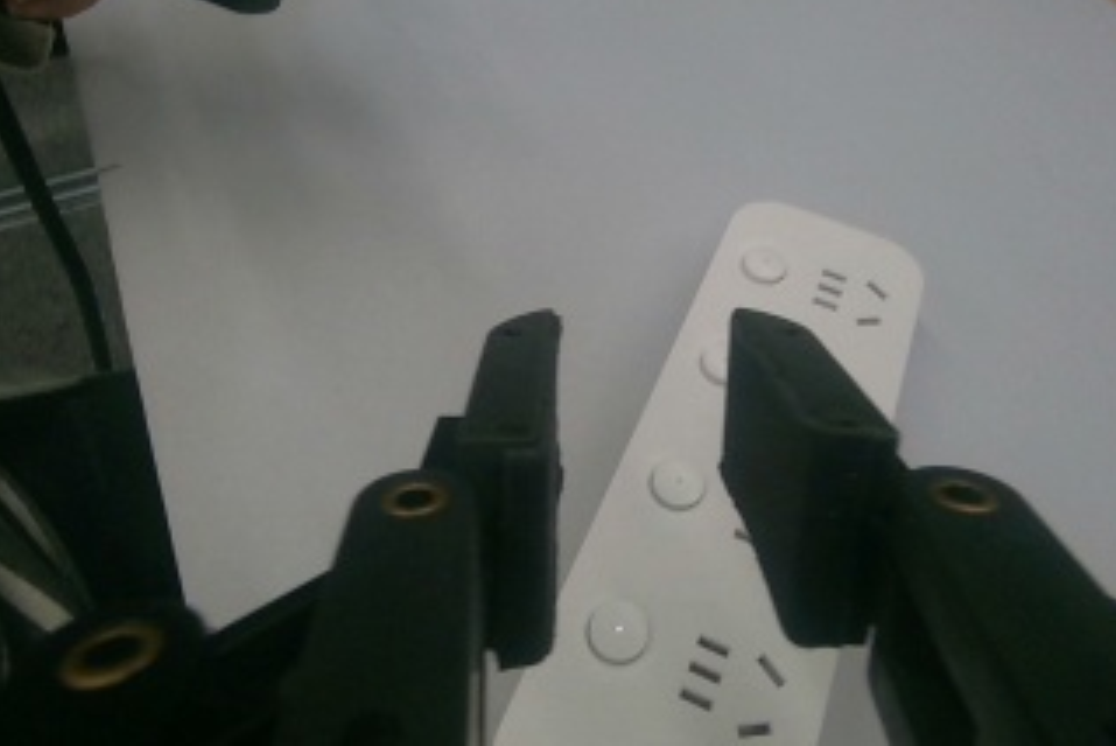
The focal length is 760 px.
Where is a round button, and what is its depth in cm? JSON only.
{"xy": [617, 618], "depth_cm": 18.4}
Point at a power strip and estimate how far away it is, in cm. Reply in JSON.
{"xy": [673, 667], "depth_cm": 18.0}
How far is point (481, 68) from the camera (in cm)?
35.8
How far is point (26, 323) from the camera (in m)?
1.097
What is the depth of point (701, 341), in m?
0.235
